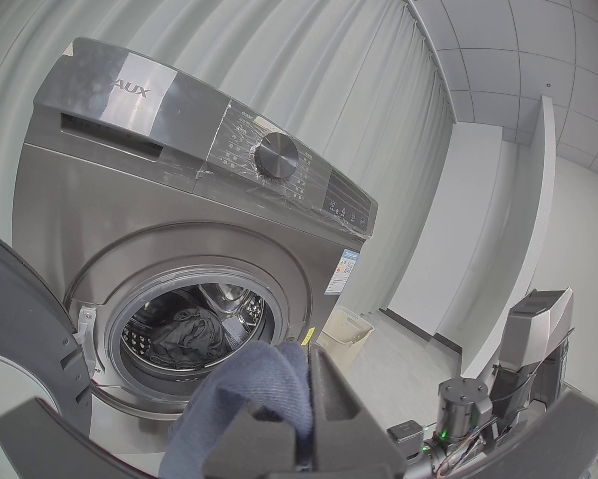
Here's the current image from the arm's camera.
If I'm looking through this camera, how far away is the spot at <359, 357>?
4.0 feet.
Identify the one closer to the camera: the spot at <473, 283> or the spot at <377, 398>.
The spot at <377, 398>.
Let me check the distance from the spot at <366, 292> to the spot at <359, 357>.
2.4 feet.
